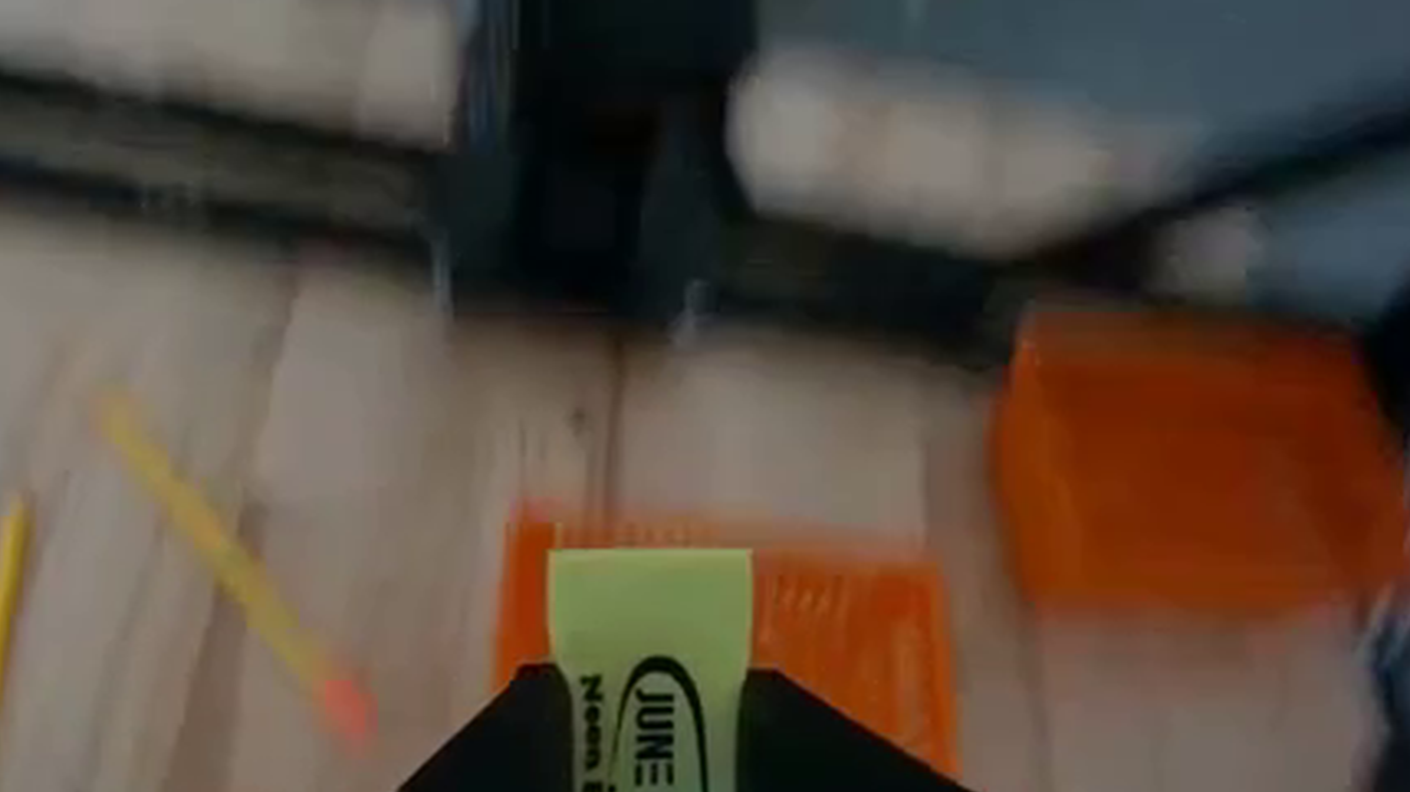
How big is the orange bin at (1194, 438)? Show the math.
True size ~ 16.2 cm
Edge pixels: (996, 455), (1400, 473)
Size in pixels = sqrt((1400 - 996)**2 + (473 - 455)**2) = 404 px
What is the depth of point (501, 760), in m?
0.08
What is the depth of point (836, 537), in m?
0.44
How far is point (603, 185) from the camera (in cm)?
42.8
